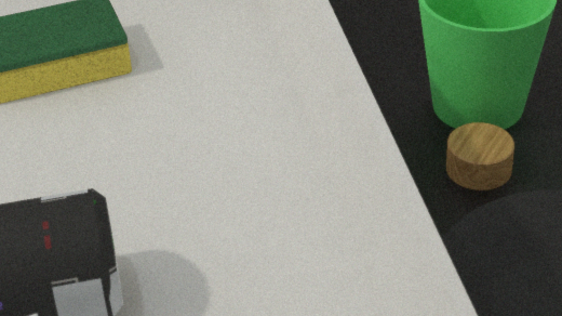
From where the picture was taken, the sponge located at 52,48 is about 80.0 cm away.
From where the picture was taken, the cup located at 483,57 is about 71.4 cm away.
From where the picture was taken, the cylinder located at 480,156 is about 71.0 cm away.
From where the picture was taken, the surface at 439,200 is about 71.4 cm away.
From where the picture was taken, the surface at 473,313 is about 48.0 cm away.
